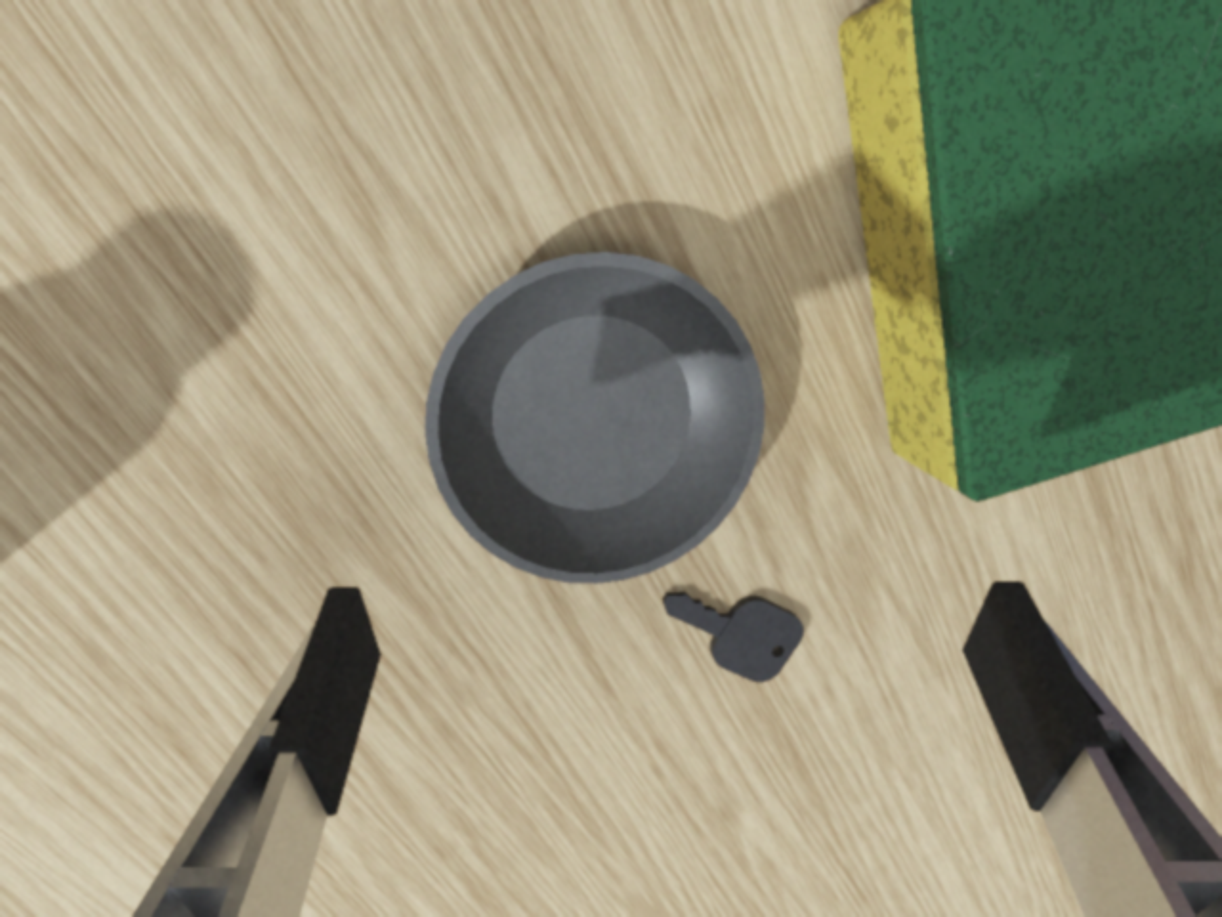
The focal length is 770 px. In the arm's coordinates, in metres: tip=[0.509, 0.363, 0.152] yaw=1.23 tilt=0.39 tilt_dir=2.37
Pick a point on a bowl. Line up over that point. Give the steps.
Bowl: at (594, 417)
Where the gripper would land: (609, 485)
Offset right in the picture ≈ -0.004 m
Offset up in the picture ≈ 0.019 m
Picture right, in the arm's axes = (cos(yaw), sin(yaw)) = (cos(1.23), sin(1.23)) = (0.334, 0.942)
Picture up, in the arm's axes = (-sin(yaw), cos(yaw)) = (-0.942, 0.334)
Move = offset right × picture right + offset up × picture up = -0.004 × (0.334, 0.942) + 0.019 × (-0.942, 0.334) = (-0.019, 0.003) m
Goal = tip + move = (0.509, 0.363) + (-0.019, 0.003) = (0.490, 0.366) m
Length of the move = √((-0.019)² + 0.003²) = 0.019 m
Lined up already (within 0.02 m)? 0.019 < 0.02, so yes
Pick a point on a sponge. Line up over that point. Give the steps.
Sponge: at (1039, 228)
Where the gripper would land: (609, 485)
Offset right in the picture ≈ 0.088 m
Offset up in the picture ≈ 0.065 m
Picture right, in the arm's axes = (cos(yaw), sin(yaw)) = (cos(1.23), sin(1.23)) = (0.334, 0.942)
Picture up, in the arm's axes = (-sin(yaw), cos(yaw)) = (-0.942, 0.334)
Move = offset right × picture right + offset up × picture up = 0.088 × (0.334, 0.942) + 0.065 × (-0.942, 0.334) = (-0.032, 0.105) m
Goal = tip + move = (0.509, 0.363) + (-0.032, 0.105) = (0.477, 0.468) m
Length of the move = √((-0.032)² + 0.105²) = 0.110 m
Lined up already (within 0.02 m)? 0.110 ≥ 0.02, so no
